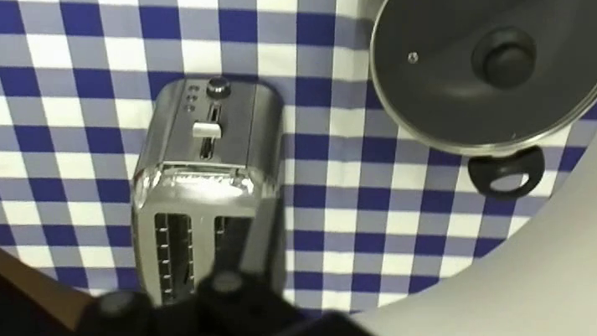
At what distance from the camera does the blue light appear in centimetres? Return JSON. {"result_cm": null}
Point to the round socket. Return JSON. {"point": null}
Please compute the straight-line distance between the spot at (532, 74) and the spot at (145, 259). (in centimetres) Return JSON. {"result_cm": 42.7}
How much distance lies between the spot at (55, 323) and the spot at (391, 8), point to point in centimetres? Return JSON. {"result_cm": 92.9}
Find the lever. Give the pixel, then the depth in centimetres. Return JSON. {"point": [207, 130], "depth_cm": 62.3}
